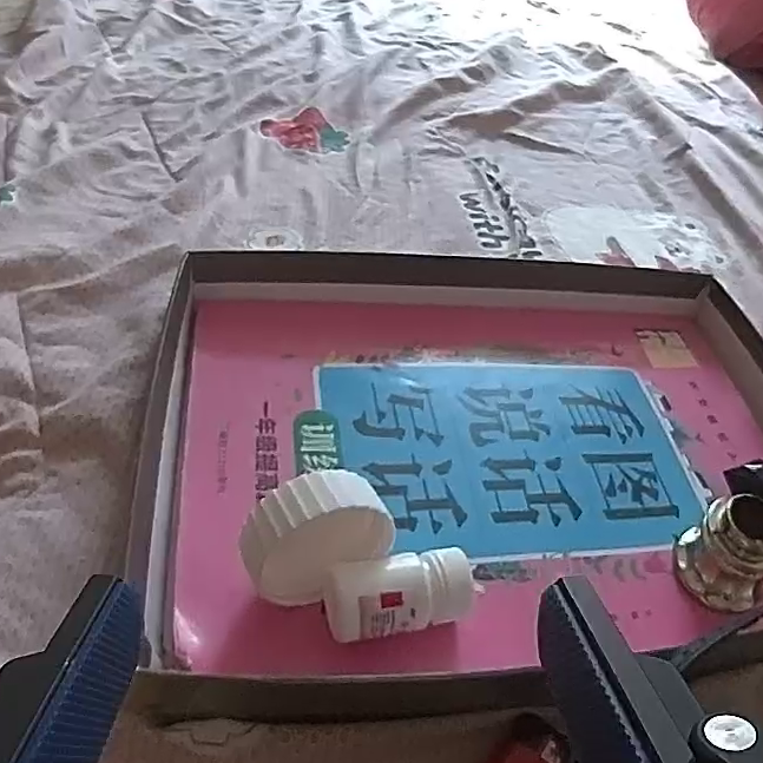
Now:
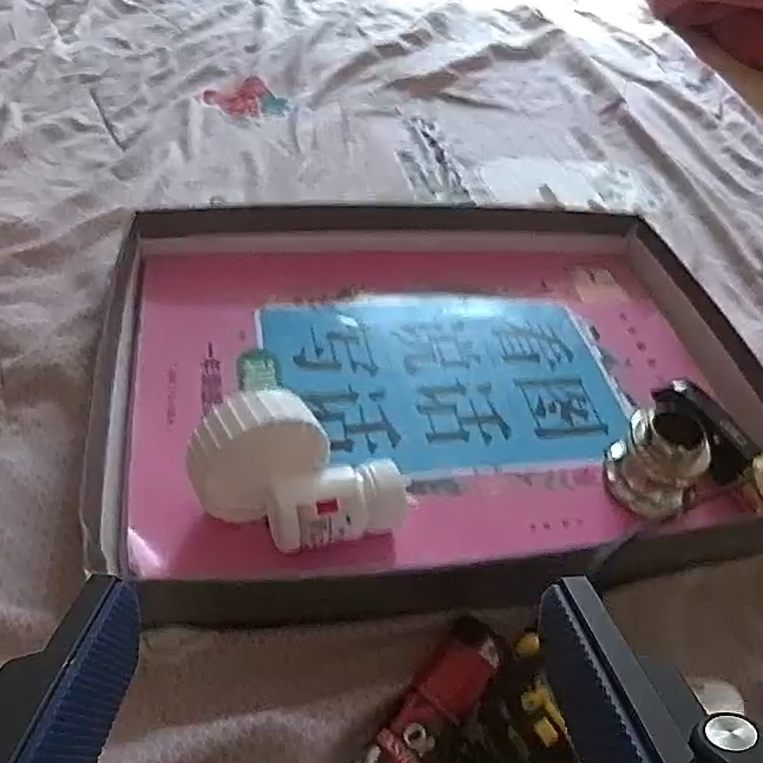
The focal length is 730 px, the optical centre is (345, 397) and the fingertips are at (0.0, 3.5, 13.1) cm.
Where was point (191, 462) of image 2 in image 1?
[246, 546]
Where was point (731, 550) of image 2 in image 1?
out of view
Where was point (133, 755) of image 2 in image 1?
out of view
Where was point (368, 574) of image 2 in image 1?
[431, 672]
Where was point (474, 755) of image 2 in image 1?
out of view
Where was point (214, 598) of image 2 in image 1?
[265, 693]
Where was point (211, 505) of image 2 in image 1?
[265, 589]
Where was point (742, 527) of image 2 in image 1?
out of view
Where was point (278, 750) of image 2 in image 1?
out of view
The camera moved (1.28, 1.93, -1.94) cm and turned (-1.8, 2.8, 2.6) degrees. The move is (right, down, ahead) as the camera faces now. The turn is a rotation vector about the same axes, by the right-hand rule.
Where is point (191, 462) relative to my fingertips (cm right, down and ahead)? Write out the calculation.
In image 1: (246, 546)
Lens distortion: small
Without the rotation = (246, 546) rotated by (1.8, -2.8, -2.6) degrees = (216, 528)
Parallax in y = 528 - 462 = 66 px
Pixels from centre = 528 - 397 = 131 px
Depth = (focal length * move down - pixels from centre * move ahead) / parallax = (730 * 1.93 - 131 * (-1.94)) / 66 = (1408.9 - (-254.14)) / 66 = 1663.04 / 66 = 25.2 cm
Right of the camera = (x - centre x) * depth / focal length = (191 - 345) * 25.2 / 730 = -5.3 cm
Down from the camera = (y - centre y) * depth / focal length = (462 - 397) * 25.2 / 730 = 2.2 cm
From the fingertips = (right, down, depth) - fingertips = (-5.3, 2.2, 25.2) - (0.0, 3.5, 13.1) = (-5.3, -1.3, 12.1) cm
Between the fingers? no
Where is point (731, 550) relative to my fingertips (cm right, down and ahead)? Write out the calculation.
In image 1: out of view, so can't triangulate
Depth by eye ~ 26.4 cm
Right of the camera ~ 15.8 cm
Down from the camera ~ 6.3 cm
From the fingertips = (right, down, depth) - fingertips = (15.8, 6.3, 26.4) - (0.0, 3.5, 13.1) = (15.8, 2.8, 13.3) cm
Between the fingers? no
